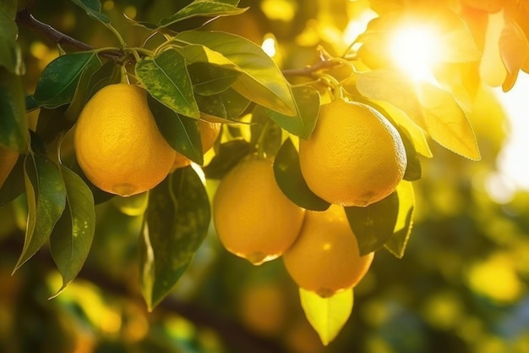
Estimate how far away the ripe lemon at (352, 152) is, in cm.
108.7
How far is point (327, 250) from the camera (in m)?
1.18
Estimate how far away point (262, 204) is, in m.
1.17
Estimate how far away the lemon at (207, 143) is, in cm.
110.9
